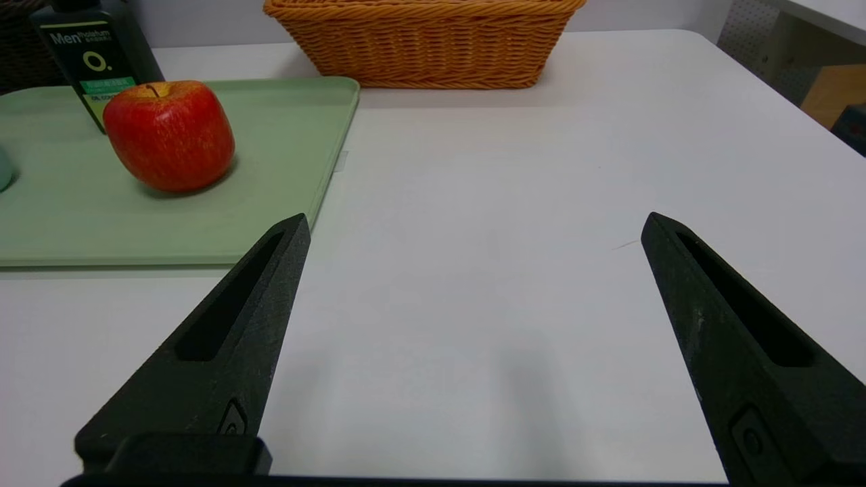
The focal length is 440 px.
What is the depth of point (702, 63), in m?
0.464
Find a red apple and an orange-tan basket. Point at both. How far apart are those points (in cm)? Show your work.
Red apple: at (170, 136), depth: about 28.4 cm
Orange-tan basket: at (423, 42), depth: about 40.3 cm
Offset across the image: about 19.9 cm
Depth offset = 40.3 - 28.4 = 11.9 cm
Distance = sqrt(offset across the image^2 + depth offset^2) = sqrt(19.9^2 + 11.9^2) = 23.2 cm
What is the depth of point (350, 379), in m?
0.207
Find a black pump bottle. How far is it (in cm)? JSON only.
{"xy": [97, 54], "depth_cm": 35.2}
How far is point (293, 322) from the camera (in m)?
0.233
